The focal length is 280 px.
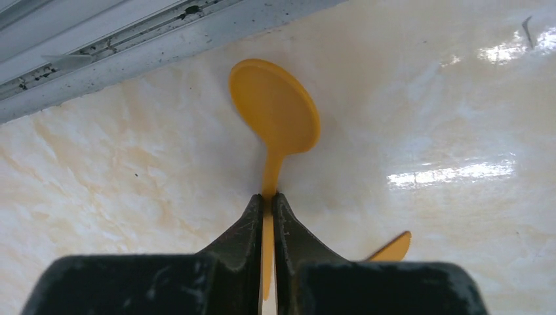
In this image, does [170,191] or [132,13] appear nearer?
[132,13]

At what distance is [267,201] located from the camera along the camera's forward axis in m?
0.129

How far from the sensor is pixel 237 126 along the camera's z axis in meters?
0.134

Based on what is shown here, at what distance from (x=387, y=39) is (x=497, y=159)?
6.7 cm

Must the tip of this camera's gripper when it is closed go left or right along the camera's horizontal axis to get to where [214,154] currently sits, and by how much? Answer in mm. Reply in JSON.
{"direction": "left", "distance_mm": 29}

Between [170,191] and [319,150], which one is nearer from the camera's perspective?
[319,150]

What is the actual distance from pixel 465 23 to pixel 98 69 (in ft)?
0.510

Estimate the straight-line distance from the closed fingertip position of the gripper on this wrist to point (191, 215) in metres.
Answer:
0.060

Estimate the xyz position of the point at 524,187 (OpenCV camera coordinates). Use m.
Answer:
(0.103, 0.012, 0.116)

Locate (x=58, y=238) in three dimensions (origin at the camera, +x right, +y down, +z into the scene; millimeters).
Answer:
(-188, 68, 240)

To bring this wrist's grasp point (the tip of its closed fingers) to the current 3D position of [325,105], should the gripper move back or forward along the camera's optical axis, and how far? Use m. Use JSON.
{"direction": "back", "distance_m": 0.031}

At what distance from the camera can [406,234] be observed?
0.144 m

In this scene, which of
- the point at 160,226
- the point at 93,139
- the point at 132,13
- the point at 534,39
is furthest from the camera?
the point at 160,226

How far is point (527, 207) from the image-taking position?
4.75 inches

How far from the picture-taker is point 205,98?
130 mm

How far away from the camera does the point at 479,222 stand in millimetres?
131

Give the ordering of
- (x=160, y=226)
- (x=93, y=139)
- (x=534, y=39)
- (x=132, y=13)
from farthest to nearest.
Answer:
1. (x=160, y=226)
2. (x=93, y=139)
3. (x=132, y=13)
4. (x=534, y=39)

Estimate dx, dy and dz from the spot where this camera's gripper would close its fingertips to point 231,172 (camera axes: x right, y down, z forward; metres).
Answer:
(-0.021, -0.014, 0.002)

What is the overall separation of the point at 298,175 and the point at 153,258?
11.0 cm

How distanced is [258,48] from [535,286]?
180 mm

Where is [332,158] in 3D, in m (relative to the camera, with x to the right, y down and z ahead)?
(0.025, 0.000, 0.131)

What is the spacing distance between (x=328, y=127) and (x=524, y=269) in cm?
12.3

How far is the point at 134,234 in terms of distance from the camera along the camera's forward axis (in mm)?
207

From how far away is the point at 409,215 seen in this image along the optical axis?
138 mm

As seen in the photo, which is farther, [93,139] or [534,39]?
[93,139]

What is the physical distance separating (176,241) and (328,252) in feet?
0.497

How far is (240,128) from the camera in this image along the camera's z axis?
0.134m
